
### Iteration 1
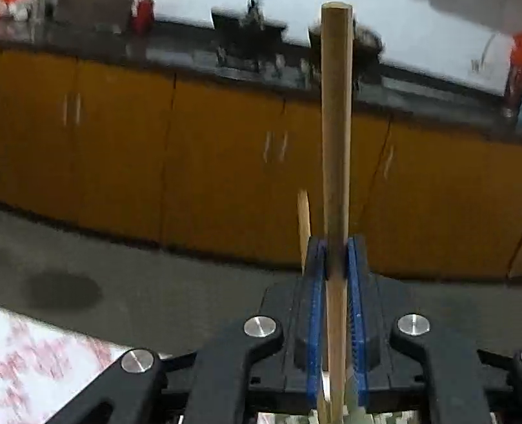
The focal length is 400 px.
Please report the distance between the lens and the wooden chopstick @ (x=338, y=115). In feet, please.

roughly 0.3ft

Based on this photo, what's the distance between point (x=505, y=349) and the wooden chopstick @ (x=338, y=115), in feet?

roughly 5.3ft

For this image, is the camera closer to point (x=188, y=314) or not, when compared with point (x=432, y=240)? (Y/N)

Y


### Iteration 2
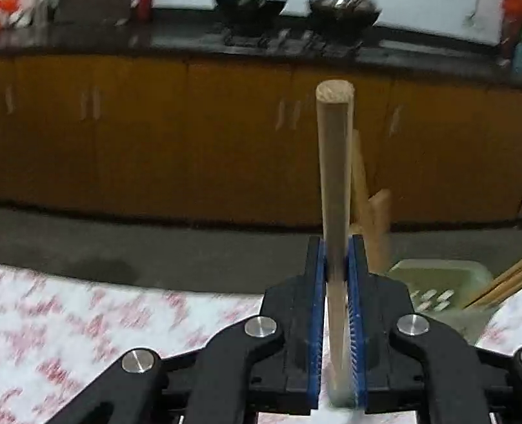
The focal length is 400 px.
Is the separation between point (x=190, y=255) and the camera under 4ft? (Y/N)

N

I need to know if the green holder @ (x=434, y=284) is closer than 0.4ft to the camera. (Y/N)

N

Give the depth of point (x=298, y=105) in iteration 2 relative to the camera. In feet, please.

roughly 4.6ft


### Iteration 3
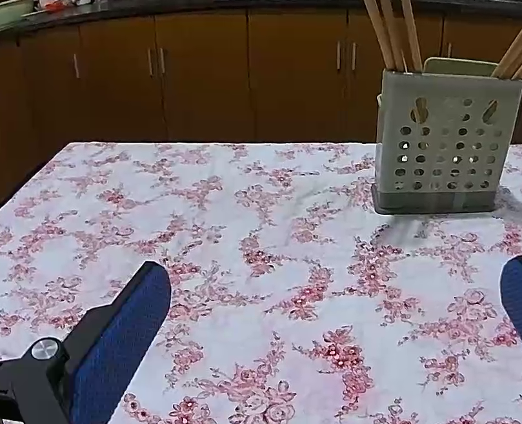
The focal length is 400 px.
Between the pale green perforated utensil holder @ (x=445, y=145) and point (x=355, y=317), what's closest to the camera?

point (x=355, y=317)

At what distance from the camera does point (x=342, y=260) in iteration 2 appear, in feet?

roughly 0.4ft

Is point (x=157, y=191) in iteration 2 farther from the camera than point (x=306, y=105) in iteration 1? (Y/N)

Y


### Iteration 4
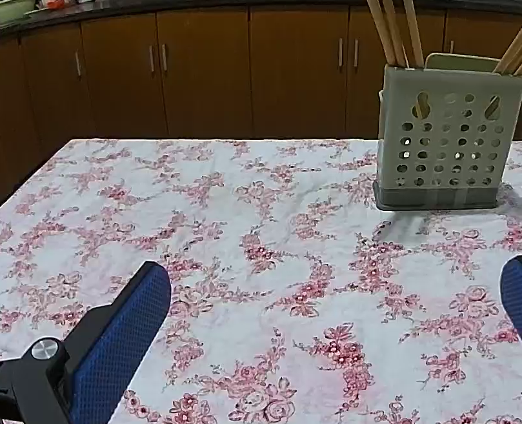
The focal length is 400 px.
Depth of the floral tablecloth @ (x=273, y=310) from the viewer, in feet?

roughly 0.9ft


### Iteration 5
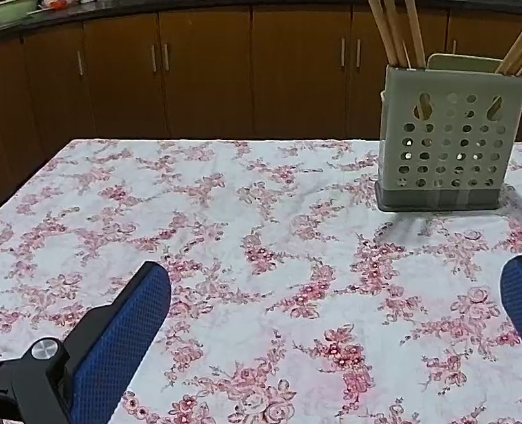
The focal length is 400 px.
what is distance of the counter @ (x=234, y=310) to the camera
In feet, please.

roughly 0.9ft

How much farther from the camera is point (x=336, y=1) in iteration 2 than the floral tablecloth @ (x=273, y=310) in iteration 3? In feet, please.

3.6ft

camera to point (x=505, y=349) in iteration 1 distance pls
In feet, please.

roughly 4.3ft

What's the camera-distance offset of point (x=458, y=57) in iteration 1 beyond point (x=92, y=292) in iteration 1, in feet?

roughly 1.3ft

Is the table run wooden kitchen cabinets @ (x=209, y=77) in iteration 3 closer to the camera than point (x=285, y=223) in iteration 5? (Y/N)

N

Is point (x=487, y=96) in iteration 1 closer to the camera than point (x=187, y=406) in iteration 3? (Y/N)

N

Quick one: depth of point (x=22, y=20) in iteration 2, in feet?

roughly 5.3ft

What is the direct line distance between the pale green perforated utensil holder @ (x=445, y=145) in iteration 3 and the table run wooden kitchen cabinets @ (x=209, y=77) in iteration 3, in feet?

roughly 4.3ft

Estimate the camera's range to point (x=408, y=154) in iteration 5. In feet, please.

roughly 1.1ft

